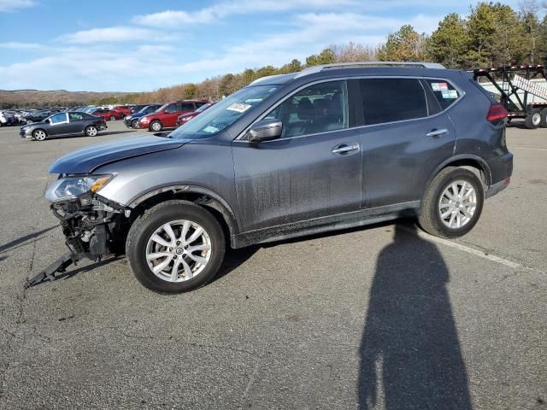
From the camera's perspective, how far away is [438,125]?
4.70 metres

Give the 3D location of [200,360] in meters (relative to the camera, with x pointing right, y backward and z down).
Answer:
(-0.48, -2.91, 1.02)

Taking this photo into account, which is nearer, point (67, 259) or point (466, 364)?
point (466, 364)

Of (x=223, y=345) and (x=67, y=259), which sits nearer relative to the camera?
(x=223, y=345)

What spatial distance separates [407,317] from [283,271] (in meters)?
1.34

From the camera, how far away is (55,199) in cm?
377

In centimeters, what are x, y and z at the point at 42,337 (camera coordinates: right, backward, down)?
(-171, -327, 98)

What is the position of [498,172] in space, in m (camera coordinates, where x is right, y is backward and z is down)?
(2.61, -5.14, -0.38)

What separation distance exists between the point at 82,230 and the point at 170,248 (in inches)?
30.3

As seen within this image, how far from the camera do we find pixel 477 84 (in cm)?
505

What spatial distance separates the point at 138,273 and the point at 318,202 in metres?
1.75

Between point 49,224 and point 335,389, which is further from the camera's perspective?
point 49,224

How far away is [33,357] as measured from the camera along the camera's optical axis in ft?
9.91

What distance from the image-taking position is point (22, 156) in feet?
52.7

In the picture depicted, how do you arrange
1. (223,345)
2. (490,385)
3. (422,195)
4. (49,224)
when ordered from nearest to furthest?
(490,385) < (223,345) < (422,195) < (49,224)

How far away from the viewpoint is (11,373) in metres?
2.85

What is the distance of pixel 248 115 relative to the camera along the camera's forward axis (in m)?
4.08

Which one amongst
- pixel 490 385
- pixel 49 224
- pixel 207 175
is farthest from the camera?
pixel 49 224

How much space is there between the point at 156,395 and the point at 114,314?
117 centimetres

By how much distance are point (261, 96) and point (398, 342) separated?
8.41ft

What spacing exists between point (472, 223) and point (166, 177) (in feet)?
11.4

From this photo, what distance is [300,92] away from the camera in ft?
13.9

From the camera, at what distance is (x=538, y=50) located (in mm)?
41938
